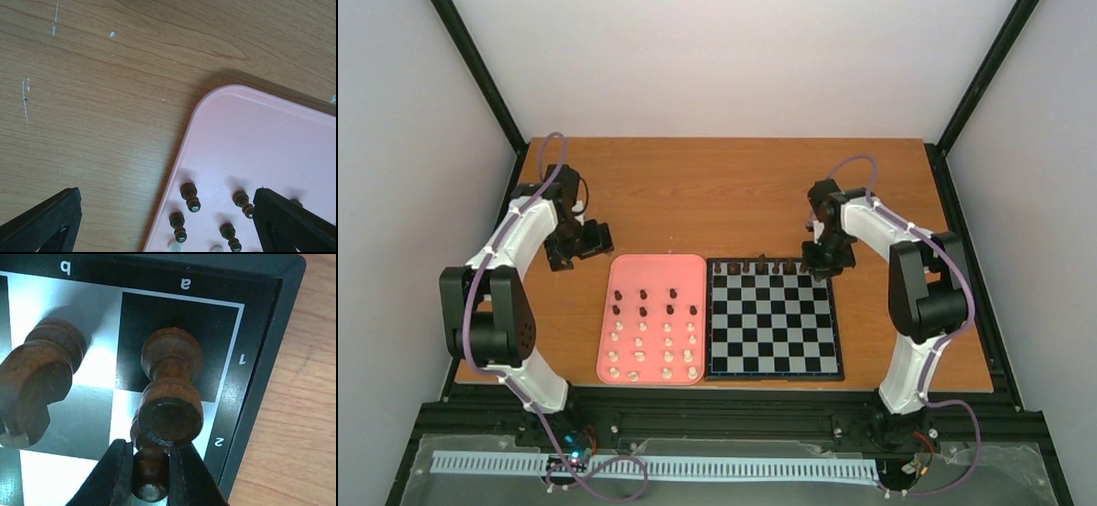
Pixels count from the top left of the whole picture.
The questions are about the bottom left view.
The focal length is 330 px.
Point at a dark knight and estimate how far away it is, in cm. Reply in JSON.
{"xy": [36, 379], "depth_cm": 6.9}
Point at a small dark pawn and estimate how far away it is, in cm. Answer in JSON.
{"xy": [150, 477], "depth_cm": 8.2}
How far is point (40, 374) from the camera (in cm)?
7.1
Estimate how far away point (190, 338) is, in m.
0.089
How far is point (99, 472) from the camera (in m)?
0.069
